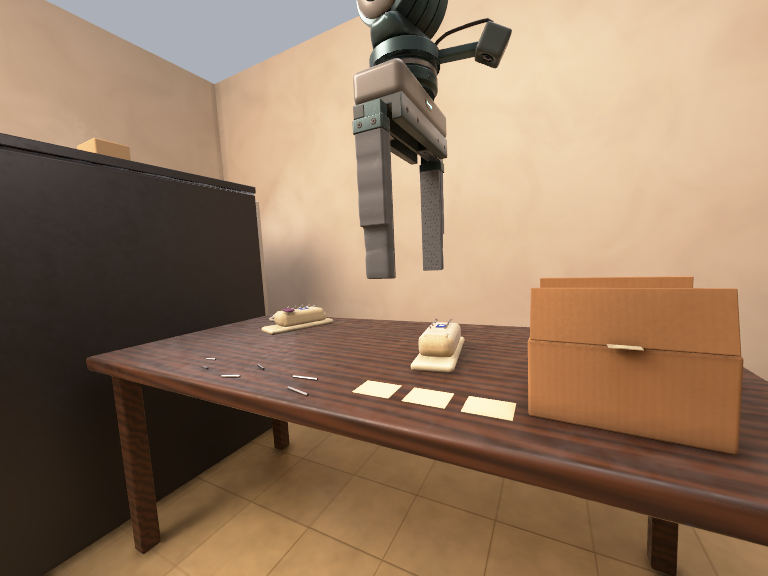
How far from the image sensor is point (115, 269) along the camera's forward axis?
4.238 feet

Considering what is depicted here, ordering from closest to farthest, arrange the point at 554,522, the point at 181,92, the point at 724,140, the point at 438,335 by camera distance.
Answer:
the point at 438,335
the point at 554,522
the point at 724,140
the point at 181,92

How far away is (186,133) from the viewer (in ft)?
8.140

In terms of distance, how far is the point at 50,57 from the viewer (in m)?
1.805

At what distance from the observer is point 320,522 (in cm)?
128.0

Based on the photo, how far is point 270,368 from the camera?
2.907 feet

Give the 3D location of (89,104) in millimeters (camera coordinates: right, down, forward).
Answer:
(-1825, -1137, 1957)

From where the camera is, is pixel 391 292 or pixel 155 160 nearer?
pixel 391 292

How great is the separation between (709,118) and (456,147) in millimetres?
1082

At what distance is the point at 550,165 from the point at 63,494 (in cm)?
249.6

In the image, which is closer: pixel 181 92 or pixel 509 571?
pixel 509 571

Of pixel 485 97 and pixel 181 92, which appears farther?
pixel 181 92

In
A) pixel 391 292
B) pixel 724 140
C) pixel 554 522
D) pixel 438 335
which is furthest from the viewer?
pixel 391 292

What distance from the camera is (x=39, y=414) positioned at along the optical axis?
1098 mm

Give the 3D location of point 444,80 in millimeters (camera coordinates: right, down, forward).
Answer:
(348, -1195, 1820)

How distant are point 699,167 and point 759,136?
0.199m

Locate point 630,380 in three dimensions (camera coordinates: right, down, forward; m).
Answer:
(0.371, 0.139, 0.475)

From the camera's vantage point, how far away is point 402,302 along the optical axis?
209.4 cm

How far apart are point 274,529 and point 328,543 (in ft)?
0.788

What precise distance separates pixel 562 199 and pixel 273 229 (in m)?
2.038

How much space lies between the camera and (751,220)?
51.73 inches

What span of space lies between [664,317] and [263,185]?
2.660 meters

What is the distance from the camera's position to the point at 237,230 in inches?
70.79
